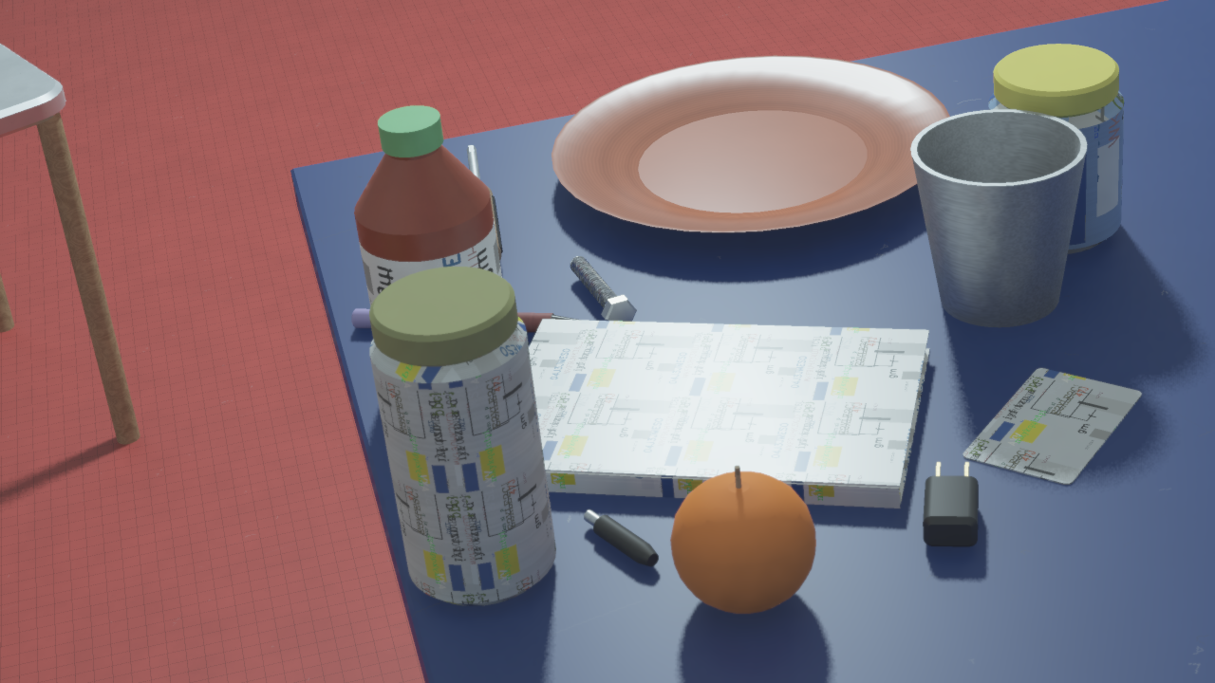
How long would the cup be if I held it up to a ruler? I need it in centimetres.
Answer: 11.2
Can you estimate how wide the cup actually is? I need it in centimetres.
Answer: 7.4
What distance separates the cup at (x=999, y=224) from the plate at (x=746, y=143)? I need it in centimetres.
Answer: 27.3
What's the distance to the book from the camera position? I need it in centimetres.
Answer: 104.7
